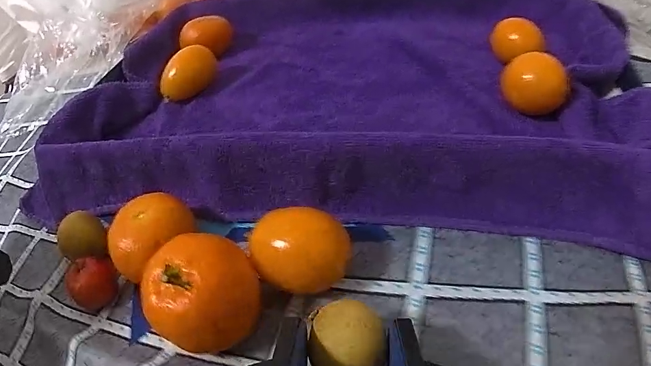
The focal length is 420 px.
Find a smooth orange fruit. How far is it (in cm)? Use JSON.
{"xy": [298, 248], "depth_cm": 13.8}
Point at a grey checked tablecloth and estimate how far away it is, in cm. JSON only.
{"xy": [613, 341], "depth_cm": 11.7}
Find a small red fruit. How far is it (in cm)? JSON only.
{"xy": [91, 282], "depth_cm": 15.1}
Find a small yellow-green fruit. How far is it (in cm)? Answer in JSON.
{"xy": [346, 342], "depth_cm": 10.6}
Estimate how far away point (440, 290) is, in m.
0.146
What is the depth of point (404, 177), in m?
0.154
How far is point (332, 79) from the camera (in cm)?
24.3
